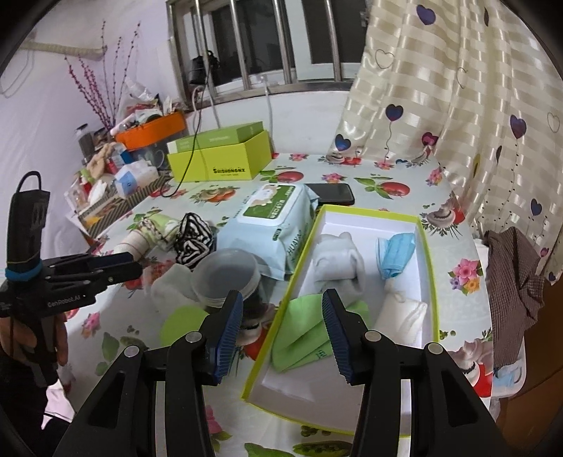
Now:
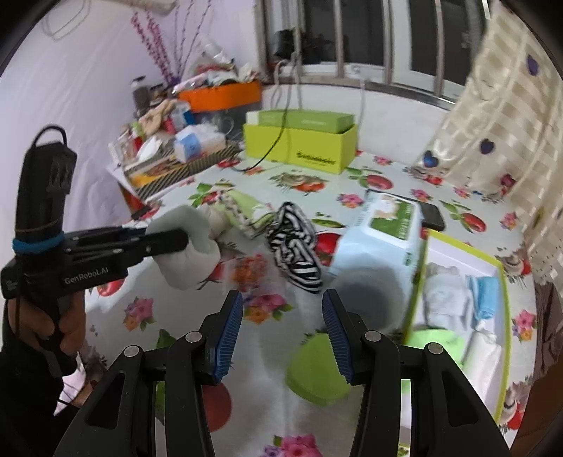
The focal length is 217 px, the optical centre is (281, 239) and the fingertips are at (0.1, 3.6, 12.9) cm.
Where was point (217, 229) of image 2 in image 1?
[142, 248]
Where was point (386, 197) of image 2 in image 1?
[269, 186]
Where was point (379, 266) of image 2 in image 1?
[249, 246]
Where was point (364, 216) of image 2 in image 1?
[243, 208]
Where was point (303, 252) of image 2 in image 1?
[194, 249]
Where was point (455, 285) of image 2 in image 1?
[338, 248]
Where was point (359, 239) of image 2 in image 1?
[233, 227]
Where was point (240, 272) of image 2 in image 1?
[155, 277]
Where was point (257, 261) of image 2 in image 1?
[168, 265]
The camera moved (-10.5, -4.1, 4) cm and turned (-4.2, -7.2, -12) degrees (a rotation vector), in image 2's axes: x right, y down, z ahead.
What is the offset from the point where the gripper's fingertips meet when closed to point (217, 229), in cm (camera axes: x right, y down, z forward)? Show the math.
In image 1: (142, 248)
Lens distortion: too large to triangulate
Estimated depth ≈ 31.0 cm
Right of the camera ≈ -9.3 cm
Down from the camera ≈ -1.4 cm
From the fingertips = (right, down, depth) - fingertips = (-9.3, -1.4, 31.0) - (0.1, 3.6, 12.9) = (-9.4, -5.0, 18.1) cm
If I closed now, would that point be between the fingertips? no
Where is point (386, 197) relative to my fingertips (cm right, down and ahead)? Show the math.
In image 1: (269, 186)
Lens distortion: too large to triangulate
Estimated depth ≈ 26.9 cm
Right of the camera ≈ 14.5 cm
Down from the camera ≈ -5.8 cm
From the fingertips = (right, down, depth) - fingertips = (14.5, -5.8, 26.9) - (0.1, 3.6, 12.9) = (14.4, -9.4, 14.0) cm
If I closed now, would that point be between the fingertips? no
